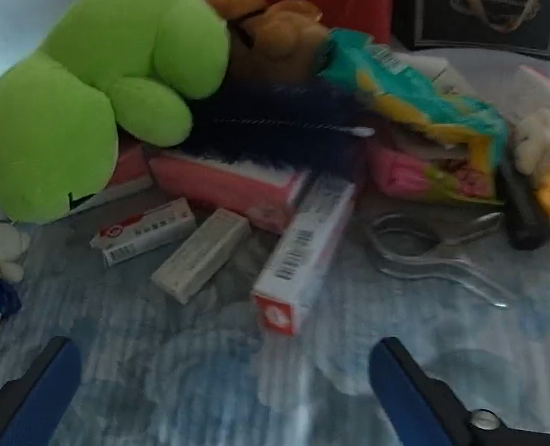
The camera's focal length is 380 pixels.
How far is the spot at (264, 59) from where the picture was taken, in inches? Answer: 9.9
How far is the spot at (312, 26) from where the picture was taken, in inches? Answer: 10.2
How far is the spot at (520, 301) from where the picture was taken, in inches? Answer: 8.5
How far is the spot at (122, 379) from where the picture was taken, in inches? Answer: 8.1
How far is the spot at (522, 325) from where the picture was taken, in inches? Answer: 8.1
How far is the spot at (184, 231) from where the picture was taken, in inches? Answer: 10.6
